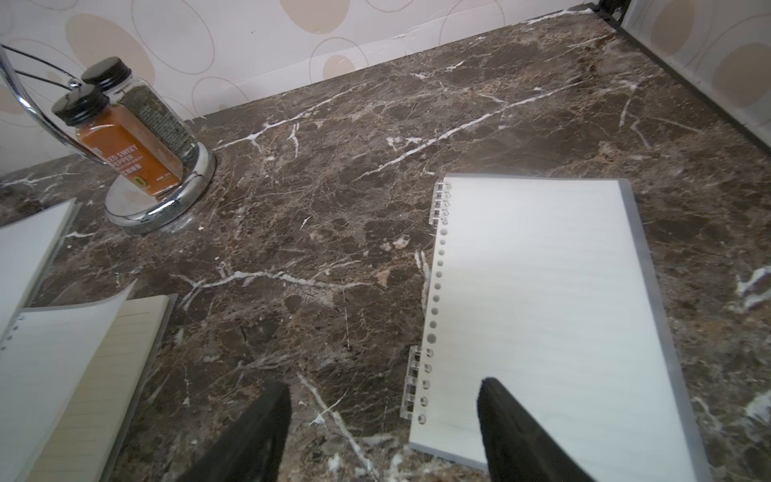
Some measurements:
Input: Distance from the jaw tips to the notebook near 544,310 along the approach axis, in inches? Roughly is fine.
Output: approx. 3in
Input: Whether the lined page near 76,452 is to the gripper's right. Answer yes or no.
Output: no
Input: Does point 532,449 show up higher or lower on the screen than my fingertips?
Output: lower
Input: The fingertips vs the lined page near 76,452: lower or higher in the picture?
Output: higher
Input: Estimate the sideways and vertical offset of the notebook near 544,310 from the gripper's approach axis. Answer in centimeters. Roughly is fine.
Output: 11cm to the right, 4cm down
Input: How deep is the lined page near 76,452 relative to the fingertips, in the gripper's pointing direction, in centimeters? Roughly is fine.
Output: approx. 6cm
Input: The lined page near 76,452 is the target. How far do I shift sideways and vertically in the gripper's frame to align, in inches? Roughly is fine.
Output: 10in to the left, 6in down
